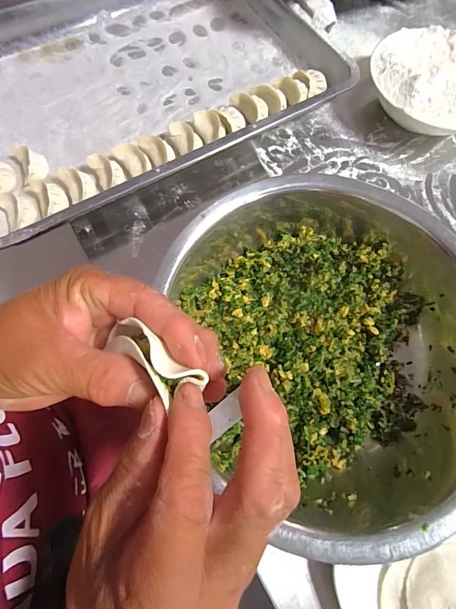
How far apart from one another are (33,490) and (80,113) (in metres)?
0.412

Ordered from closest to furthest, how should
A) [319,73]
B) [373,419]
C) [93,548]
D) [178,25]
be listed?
[93,548] < [373,419] < [319,73] < [178,25]

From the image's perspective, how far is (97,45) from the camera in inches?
17.17

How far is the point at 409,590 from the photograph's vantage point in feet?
0.882

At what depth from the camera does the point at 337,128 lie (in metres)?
0.406

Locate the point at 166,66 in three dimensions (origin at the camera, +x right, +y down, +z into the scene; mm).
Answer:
(-86, -334, 426)

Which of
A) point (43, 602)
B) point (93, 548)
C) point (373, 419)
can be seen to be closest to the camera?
point (93, 548)

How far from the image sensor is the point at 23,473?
0.247 meters

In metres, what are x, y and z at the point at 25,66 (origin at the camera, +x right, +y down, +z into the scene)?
(-0.280, -0.330, 0.420)

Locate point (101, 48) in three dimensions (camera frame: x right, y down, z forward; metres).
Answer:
(-0.181, -0.368, 0.435)

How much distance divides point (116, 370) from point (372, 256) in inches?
10.42

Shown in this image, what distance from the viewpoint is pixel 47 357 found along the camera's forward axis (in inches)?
5.58

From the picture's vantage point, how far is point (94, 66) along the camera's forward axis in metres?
0.424

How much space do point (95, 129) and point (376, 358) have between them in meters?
0.420

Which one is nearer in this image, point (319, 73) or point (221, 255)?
point (221, 255)

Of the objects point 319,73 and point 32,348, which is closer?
point 32,348

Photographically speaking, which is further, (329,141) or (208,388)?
(329,141)

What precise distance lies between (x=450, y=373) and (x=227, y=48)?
49.2 cm

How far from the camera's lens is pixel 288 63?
16.87 inches

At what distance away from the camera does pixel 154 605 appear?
11.4 cm

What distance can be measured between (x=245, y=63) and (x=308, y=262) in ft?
1.074

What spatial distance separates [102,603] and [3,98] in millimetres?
528

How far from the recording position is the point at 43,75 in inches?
16.29
